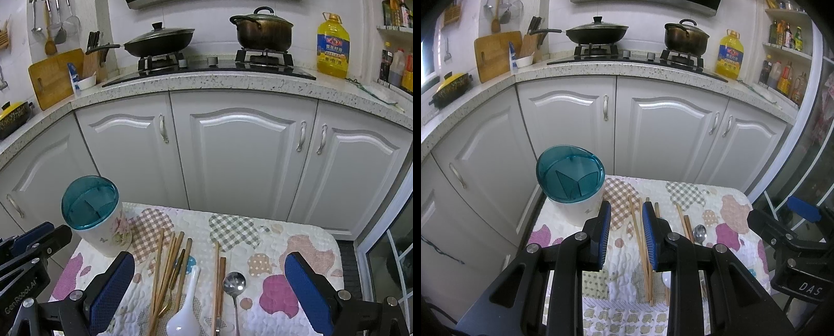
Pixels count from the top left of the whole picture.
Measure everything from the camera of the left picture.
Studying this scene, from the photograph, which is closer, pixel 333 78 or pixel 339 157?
pixel 339 157

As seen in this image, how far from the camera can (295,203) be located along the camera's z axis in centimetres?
71.7

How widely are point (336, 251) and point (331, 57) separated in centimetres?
86.2

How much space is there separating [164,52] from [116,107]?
0.32m

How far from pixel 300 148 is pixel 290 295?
0.45 metres

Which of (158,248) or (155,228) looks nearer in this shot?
(158,248)

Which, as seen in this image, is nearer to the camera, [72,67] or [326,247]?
[326,247]

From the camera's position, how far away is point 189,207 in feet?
2.88

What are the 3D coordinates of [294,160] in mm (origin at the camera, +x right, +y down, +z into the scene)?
(294, -33, 610)

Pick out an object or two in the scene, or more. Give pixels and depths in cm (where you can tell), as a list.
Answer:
- teal lid (95, 214): 34.4 cm
- wok (158, 44): 66.3 cm
- metal spoon (235, 285): 27.7 cm
- pot (262, 31)
- white ceramic spoon (184, 317): 23.7 cm
- oil bottle (332, 47)

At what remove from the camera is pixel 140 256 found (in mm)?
344

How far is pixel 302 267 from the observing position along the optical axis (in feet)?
0.27

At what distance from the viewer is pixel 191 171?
2.431 ft

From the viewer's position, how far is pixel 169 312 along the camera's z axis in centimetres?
24.9

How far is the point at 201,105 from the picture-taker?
0.57 m

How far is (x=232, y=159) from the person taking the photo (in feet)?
2.20

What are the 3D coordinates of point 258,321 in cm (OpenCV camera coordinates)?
(8.5, 23.7, 22.5)

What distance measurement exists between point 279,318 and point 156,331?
20.4 cm
